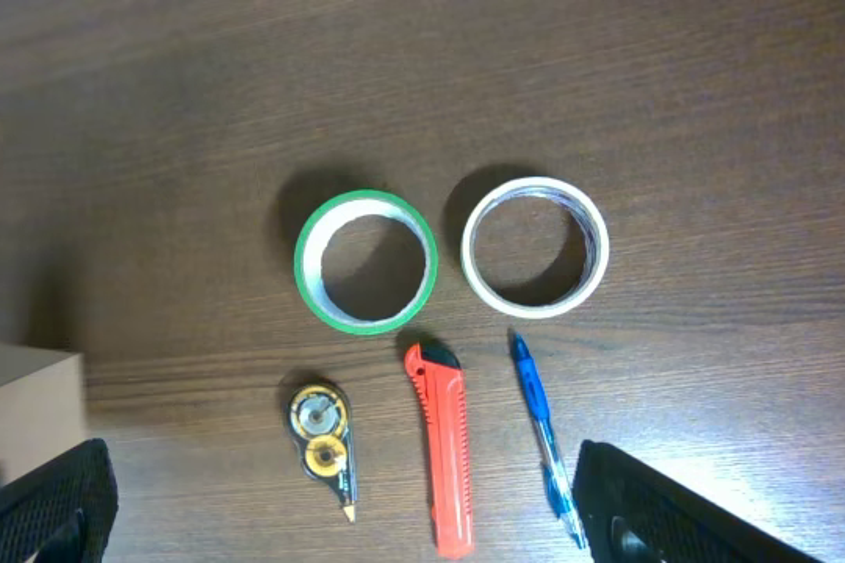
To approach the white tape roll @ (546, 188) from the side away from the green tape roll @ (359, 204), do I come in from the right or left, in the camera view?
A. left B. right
B
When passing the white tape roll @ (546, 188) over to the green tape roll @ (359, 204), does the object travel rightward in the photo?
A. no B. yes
A
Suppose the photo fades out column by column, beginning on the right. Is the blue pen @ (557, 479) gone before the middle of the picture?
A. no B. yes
B
